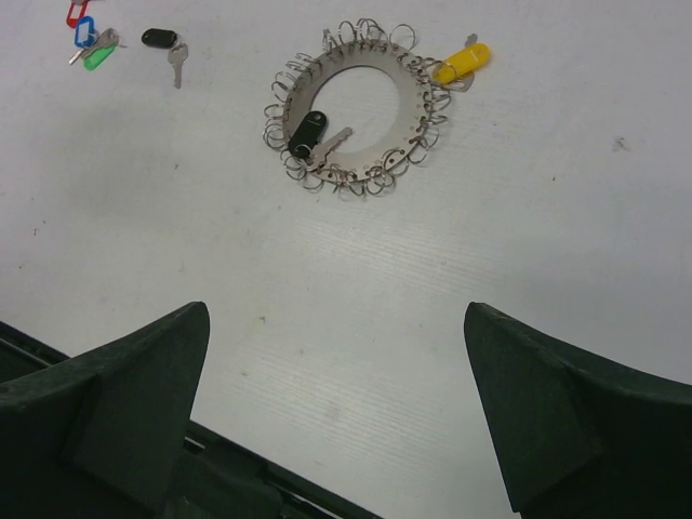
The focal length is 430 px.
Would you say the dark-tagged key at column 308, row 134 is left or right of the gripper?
left

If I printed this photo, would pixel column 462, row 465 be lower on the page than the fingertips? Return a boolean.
true

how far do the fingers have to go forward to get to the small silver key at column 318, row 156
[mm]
234

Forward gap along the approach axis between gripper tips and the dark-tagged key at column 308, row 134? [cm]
25.2

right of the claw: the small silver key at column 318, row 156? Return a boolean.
false

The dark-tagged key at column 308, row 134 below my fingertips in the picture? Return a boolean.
false

